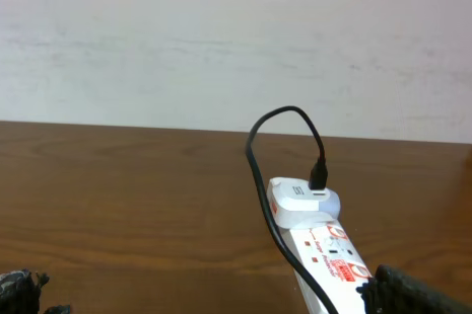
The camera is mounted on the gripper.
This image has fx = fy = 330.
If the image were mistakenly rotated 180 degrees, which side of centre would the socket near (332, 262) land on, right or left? left
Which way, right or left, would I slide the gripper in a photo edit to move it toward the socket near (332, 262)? right
